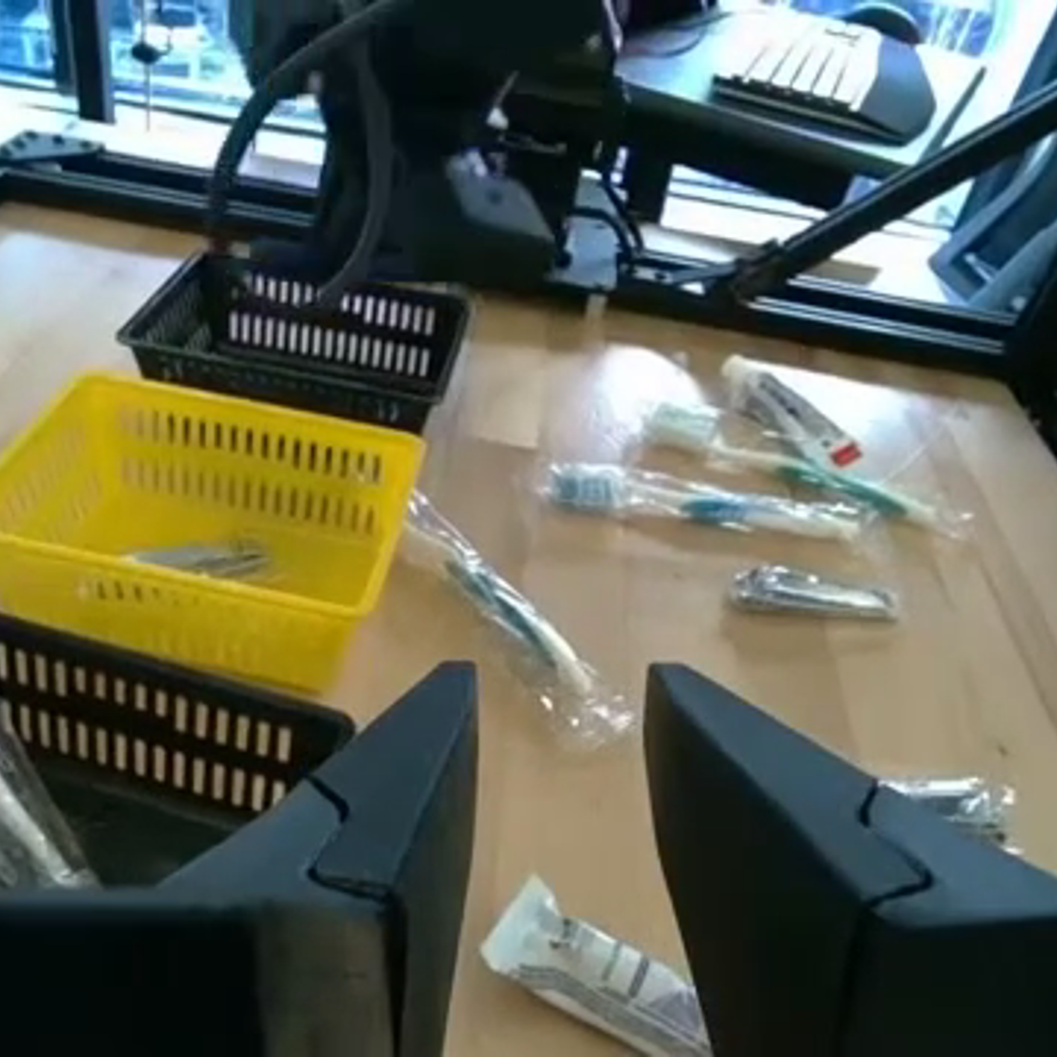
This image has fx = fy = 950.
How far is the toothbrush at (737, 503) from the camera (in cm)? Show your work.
Real size ≈ 16.3 cm
Edge pixels: (546, 483), (856, 516)
Apparent size = √((856 - 546)² + (516 - 483)²) = 312 px
Distance = focal length · real size / apparent size = 950 · 16.3 / 312 = 49.6 cm
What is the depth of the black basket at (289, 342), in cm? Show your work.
Real size ≈ 16.1 cm
Edge pixels: (145, 305), (450, 367)
Apparent size = √((450 - 145)² + (367 - 305)²) = 311 px
Distance = focal length · real size / apparent size = 950 · 16.1 / 311 = 49.2 cm
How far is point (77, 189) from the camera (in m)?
0.65
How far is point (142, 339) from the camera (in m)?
0.45
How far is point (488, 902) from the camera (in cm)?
30.7
